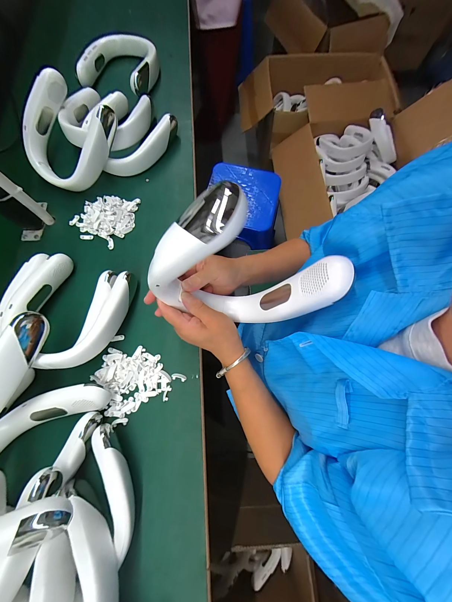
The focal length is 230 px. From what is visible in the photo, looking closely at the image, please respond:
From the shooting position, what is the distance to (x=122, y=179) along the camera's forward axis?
557 mm

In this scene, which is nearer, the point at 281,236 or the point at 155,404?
the point at 155,404

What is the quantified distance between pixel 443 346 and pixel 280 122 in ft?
4.600

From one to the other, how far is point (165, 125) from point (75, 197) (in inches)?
10.98

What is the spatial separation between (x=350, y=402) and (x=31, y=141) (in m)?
0.776

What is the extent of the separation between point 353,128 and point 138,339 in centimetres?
136.2

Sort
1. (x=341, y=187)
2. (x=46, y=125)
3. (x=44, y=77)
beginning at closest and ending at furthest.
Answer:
(x=44, y=77)
(x=46, y=125)
(x=341, y=187)

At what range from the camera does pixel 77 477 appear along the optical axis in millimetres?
371

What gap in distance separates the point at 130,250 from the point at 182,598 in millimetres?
599

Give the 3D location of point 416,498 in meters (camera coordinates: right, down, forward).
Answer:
(0.105, 0.109, 0.126)

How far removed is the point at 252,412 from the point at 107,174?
24.39 inches

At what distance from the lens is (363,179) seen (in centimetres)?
106.7

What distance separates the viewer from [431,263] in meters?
0.178

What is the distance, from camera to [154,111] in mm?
604

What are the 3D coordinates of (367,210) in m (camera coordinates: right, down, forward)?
(0.138, -0.088, 0.222)

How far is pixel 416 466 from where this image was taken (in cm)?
13.7

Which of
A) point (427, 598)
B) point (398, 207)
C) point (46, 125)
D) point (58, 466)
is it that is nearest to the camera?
point (427, 598)

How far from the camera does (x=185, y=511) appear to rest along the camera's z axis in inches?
14.51

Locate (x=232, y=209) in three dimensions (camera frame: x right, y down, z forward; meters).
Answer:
(0.005, -0.067, 0.166)

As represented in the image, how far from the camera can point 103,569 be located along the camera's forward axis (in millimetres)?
299

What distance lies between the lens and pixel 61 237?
1.689ft

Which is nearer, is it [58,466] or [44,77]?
[58,466]

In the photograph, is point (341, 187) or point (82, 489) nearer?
point (82, 489)
